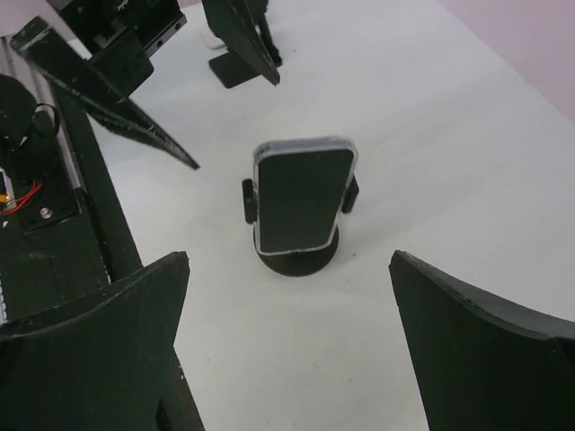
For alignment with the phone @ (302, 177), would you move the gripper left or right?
right

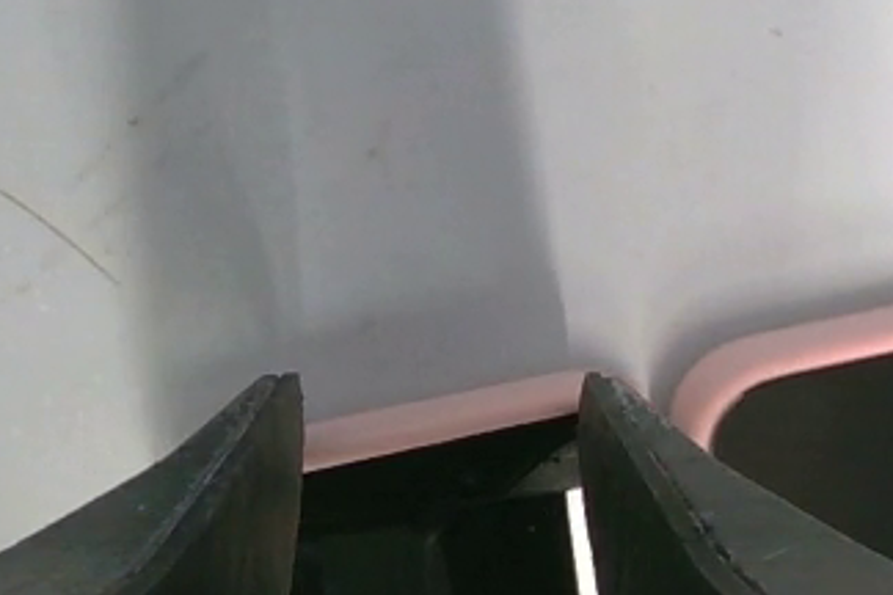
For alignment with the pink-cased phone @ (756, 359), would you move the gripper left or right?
right

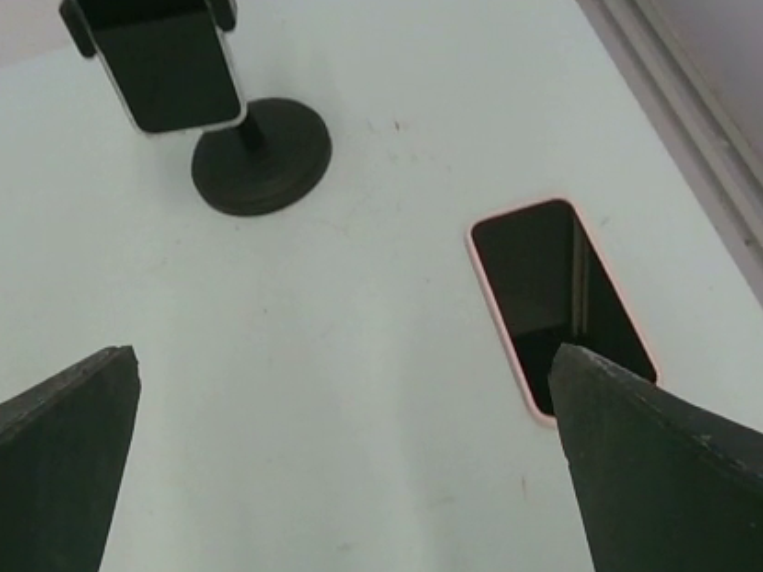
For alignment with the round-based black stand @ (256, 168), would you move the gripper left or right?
left

